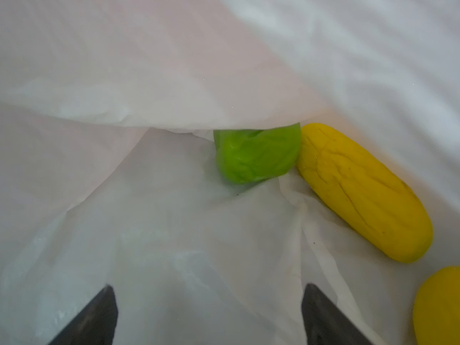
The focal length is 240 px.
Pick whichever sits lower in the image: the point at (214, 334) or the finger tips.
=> the point at (214, 334)
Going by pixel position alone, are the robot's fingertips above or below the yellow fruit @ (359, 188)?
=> below
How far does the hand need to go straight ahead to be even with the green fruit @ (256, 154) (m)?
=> 0.108 metres
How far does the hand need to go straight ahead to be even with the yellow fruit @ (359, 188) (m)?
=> 0.086 metres
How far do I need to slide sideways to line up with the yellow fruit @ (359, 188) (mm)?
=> right: 113 millimetres
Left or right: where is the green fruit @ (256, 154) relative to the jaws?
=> right
